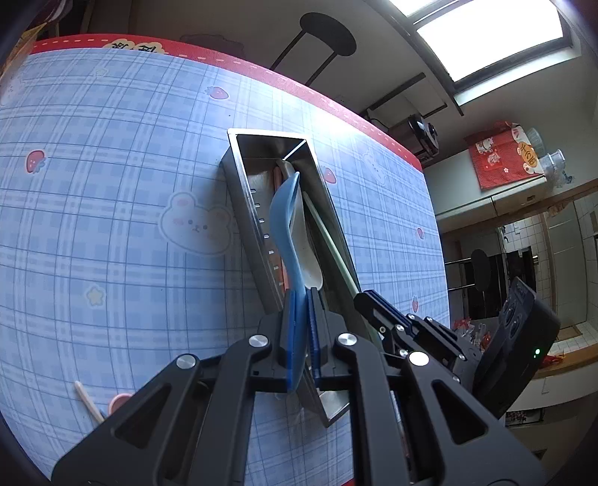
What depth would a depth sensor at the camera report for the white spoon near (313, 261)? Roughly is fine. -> approx. 9 inches
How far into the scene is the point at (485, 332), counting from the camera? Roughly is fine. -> approx. 86 inches
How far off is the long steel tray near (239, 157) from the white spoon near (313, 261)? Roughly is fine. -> approx. 5 inches
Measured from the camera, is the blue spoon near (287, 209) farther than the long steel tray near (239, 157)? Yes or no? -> no
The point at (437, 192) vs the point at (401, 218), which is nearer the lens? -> the point at (401, 218)
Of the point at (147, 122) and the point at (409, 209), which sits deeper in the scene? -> the point at (409, 209)
